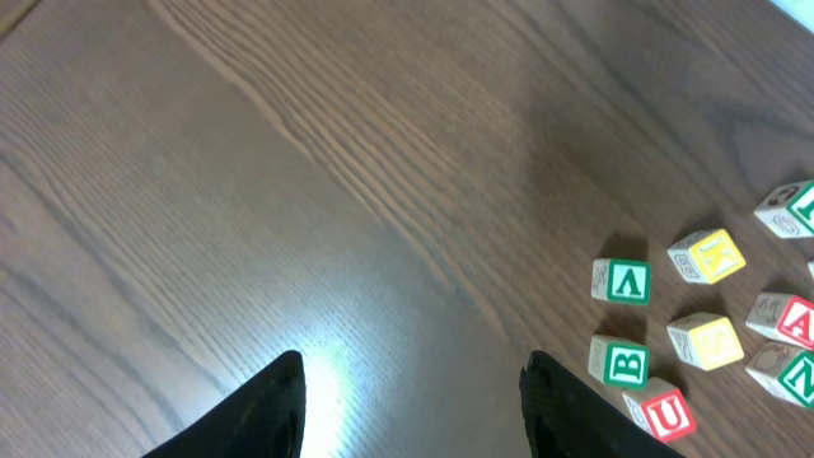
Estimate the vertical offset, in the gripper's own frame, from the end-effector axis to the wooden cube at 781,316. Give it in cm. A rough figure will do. down by 11
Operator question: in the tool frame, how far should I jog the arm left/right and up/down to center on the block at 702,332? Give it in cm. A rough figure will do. right by 21, down by 12
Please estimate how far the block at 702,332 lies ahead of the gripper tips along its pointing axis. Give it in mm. 159
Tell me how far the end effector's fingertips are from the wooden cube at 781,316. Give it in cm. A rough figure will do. 33
